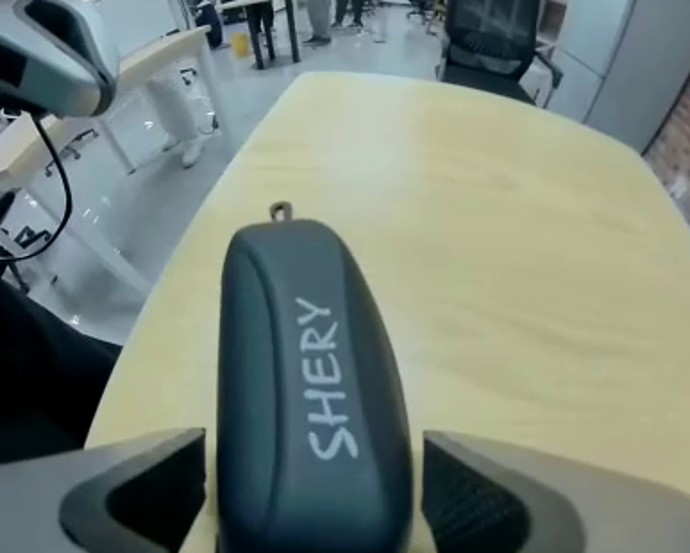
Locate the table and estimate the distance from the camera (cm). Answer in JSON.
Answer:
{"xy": [540, 247], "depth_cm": 17.4}

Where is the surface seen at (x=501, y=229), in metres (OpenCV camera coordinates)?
(0.111, -0.034, 0.180)

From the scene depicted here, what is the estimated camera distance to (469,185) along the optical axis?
8.12 inches

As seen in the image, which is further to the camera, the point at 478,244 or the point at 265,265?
the point at 478,244

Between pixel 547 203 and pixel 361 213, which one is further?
pixel 547 203

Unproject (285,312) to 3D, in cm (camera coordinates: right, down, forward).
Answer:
(-2.1, 1.2, 9.1)

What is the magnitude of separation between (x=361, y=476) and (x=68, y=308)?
1563 millimetres

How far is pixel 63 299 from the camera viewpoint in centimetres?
91.9

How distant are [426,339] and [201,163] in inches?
69.13

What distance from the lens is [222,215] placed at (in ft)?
0.595

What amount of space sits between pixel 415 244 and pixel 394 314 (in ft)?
0.169

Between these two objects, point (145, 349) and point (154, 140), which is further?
point (154, 140)

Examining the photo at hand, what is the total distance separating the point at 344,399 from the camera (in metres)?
0.079

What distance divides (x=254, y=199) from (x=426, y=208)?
124 millimetres

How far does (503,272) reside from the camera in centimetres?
16.0

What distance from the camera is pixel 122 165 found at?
1.389 m

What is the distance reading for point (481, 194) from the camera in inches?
7.92

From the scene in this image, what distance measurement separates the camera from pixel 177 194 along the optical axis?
1304mm

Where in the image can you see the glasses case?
(311, 374)
